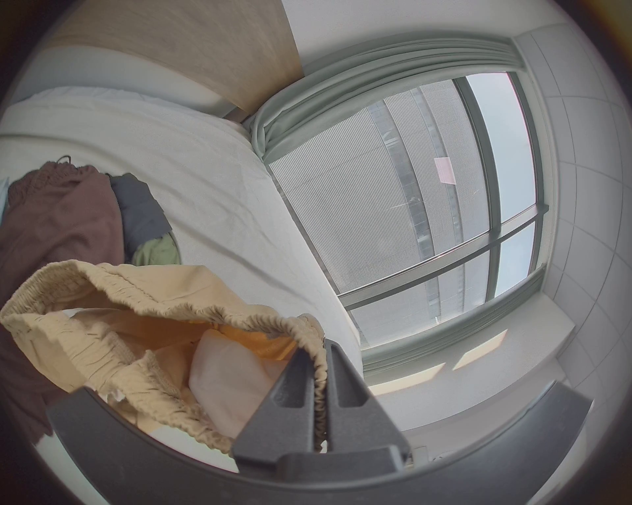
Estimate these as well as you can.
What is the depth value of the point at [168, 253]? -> That's 24.3 centimetres.
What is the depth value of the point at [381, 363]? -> That's 164.5 centimetres.
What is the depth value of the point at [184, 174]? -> That's 36.6 centimetres.
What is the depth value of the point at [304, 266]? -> That's 98.3 centimetres.
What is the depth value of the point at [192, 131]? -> That's 42.9 centimetres.
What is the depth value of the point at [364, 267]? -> That's 143.4 centimetres.
